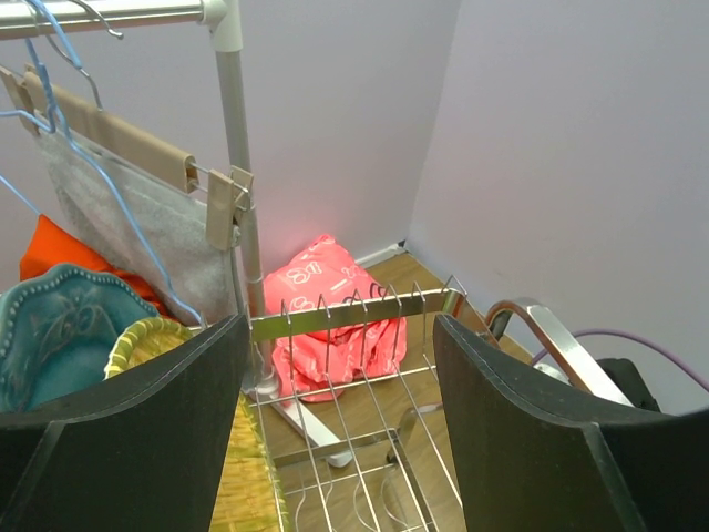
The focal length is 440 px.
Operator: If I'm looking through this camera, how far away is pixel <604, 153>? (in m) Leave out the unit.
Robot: 0.664
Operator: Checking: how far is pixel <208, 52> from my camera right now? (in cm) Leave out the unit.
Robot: 55.3
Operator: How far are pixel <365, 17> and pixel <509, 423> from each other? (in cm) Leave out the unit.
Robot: 71.6
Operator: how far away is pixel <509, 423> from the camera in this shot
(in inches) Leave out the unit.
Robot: 3.1
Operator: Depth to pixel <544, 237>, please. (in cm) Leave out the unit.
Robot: 79.8
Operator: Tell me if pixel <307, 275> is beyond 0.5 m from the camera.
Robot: Yes
